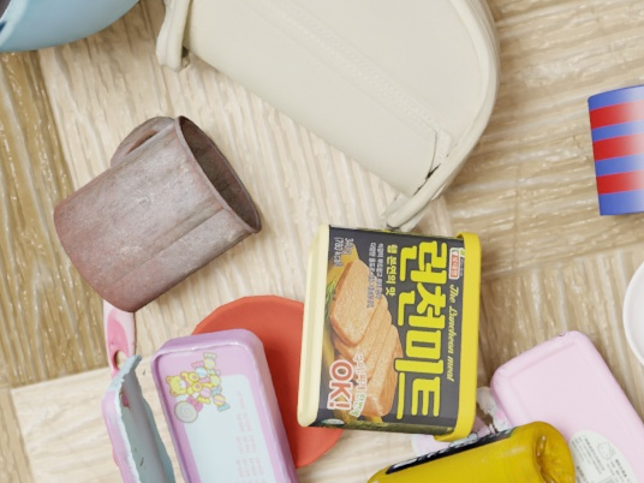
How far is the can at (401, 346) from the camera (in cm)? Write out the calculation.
Opposite edges: (388, 230), (388, 432)
Physical size ≈ 12.9 cm
Size in the image = 432 − 230 = 202 px
Focal length ≈ 1100 px
Distance from the camera = focal length × physical size ÷ size in the image = 1100 × 12.9 ÷ 202 = 70.2 cm
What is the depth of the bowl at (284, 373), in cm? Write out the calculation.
Opposite edges: (224, 304), (334, 445)
Physical size ≈ 12.3 cm
Size in the image = √((334 − 224)² + (445 − 304)²) = 179 px
Distance from the camera = focal length × physical size ÷ size in the image = 1100 × 12.3 ÷ 179 = 75.6 cm
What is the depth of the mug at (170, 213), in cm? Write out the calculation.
Opposite edges: (72, 262), (227, 159)
Physical size ≈ 12.3 cm
Size in the image = √((227 − 72)² + (262 − 159)²) = 186 px
Distance from the camera = focal length × physical size ÷ size in the image = 1100 × 12.3 ÷ 186 = 72.7 cm
